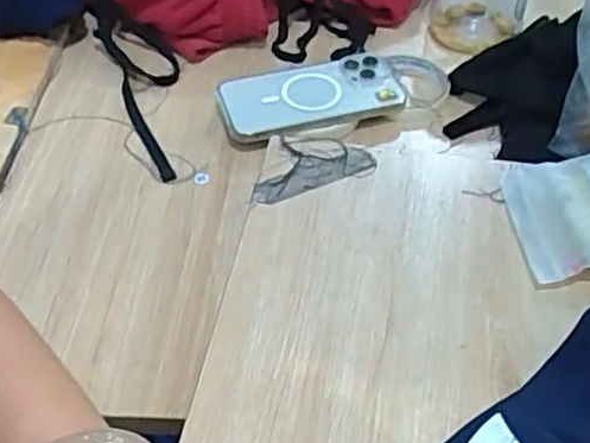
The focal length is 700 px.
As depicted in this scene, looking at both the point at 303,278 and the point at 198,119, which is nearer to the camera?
the point at 303,278

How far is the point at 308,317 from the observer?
459 millimetres

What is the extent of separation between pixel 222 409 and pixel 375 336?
10.8 centimetres

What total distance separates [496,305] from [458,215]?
0.084 metres

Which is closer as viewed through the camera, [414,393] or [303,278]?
[414,393]

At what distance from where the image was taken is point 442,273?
18.93 inches

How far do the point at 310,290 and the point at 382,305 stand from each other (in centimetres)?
5.0

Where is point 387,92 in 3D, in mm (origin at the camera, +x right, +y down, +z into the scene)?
(85, -117, 651)

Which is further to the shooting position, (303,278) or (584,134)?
(584,134)

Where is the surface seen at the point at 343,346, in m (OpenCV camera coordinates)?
(0.031, 0.080, 0.445)

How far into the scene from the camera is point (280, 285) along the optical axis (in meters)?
0.479

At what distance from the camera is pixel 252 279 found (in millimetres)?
486

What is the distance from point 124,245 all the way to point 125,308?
2.59 inches

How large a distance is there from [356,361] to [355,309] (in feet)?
0.131

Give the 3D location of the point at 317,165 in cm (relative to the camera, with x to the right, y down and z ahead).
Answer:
(1.8, -4.2, 55.3)

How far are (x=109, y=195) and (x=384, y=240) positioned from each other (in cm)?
23.9

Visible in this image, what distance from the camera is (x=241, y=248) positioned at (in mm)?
506

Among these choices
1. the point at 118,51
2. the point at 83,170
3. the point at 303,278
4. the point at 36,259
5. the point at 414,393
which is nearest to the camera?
the point at 414,393

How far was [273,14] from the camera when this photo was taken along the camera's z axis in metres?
0.757

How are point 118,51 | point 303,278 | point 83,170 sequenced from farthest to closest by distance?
point 118,51 → point 83,170 → point 303,278

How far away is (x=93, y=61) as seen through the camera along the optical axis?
0.718 m

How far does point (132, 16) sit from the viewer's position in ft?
2.364

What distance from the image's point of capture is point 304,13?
75.8 cm
